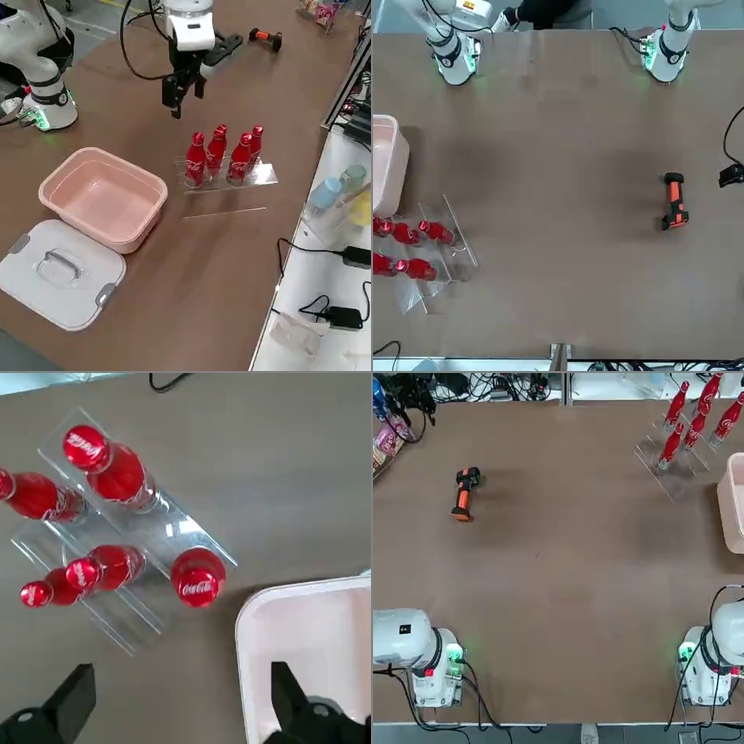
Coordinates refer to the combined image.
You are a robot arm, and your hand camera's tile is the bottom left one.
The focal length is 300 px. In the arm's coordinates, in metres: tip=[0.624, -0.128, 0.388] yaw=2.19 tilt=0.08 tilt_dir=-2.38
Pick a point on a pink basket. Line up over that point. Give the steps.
Pink basket: at (242, 660)
Where the gripper would land: (200, 582)
Error right in the image ≈ 0.058 m
Error up in the image ≈ -0.088 m
Image right, in the arm's axes = (cos(yaw), sin(yaw)) = (cos(2.19), sin(2.19)) = (-0.580, 0.814)
Image up, in the arm's axes = (-sin(yaw), cos(yaw)) = (-0.814, -0.580)
Move = error right × image right + error up × image up = 0.058 × (-0.580, 0.814) + (-0.088) × (-0.814, -0.580) = (0.038, 0.098) m
New position = tip + move = (0.624, -0.128) + (0.038, 0.098) = (0.662, -0.030) m
Length of the move = √(0.038² + 0.098²) = 0.105 m
Lined up already (within 0.02 m)? 0.105 ≥ 0.02, so no
